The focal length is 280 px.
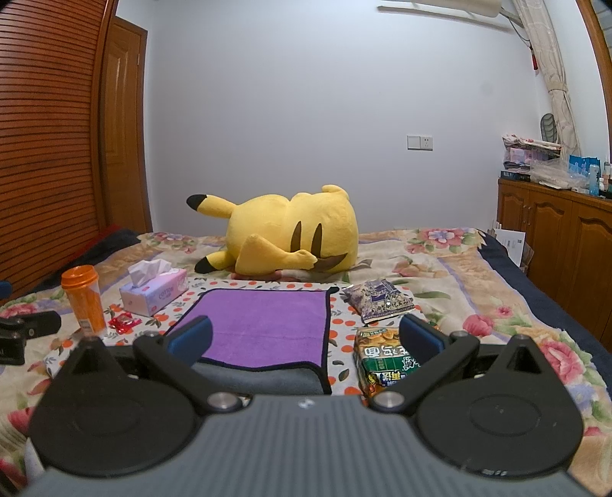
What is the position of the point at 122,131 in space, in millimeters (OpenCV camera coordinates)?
(-1315, -851, 1567)

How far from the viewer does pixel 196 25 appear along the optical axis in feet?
5.022

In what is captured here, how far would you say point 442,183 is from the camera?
1683 millimetres

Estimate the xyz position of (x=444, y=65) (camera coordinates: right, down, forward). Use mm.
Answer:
(924, -1259, 1443)

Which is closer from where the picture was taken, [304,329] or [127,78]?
[304,329]

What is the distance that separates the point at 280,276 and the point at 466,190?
4.989 feet

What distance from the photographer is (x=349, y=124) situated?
5.458ft

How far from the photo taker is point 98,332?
1.405 ft

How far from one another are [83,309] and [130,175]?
1.716 m

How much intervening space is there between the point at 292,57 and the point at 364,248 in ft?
4.749

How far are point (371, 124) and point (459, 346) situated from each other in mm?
1816

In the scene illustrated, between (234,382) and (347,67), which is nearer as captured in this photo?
(234,382)

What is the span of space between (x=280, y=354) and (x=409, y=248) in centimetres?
69.9

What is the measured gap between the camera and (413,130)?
5.299 ft

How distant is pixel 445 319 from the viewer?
0.510 m

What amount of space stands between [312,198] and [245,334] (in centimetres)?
45.8

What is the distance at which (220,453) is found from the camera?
0.039 m

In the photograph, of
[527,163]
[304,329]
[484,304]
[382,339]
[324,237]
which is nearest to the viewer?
[382,339]

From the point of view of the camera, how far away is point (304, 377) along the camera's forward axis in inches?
13.37

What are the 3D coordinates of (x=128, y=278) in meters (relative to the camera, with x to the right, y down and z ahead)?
(-0.549, 0.083, 0.743)

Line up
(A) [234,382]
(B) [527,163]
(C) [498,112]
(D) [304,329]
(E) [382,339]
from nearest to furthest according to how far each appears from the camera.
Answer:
1. (A) [234,382]
2. (E) [382,339]
3. (D) [304,329]
4. (B) [527,163]
5. (C) [498,112]

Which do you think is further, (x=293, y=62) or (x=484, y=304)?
(x=293, y=62)

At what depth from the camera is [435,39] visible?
1395 mm
